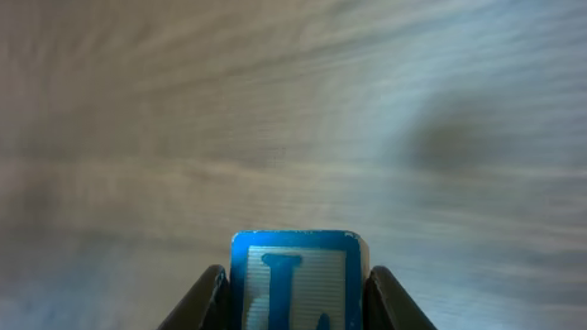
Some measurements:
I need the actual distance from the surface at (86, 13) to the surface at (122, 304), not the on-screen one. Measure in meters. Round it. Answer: roughly 0.28 meters
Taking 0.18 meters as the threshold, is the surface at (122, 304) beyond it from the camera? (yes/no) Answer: yes
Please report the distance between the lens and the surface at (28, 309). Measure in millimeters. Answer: roughly 469 millimeters
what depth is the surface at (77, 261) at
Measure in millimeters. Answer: roughly 429 millimeters
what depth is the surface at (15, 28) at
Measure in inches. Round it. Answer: roughly 16 inches
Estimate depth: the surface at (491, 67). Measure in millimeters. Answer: roughly 263 millimeters
